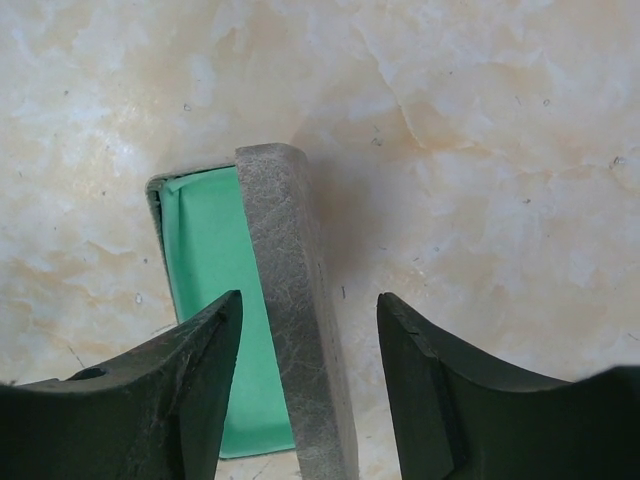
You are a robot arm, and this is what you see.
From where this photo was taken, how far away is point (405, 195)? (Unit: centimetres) approximately 20.9 centimetres
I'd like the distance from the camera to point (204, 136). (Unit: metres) approximately 0.205 metres
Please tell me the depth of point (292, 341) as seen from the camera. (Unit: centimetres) approximately 13.5 centimetres
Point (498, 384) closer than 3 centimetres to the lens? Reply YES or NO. NO
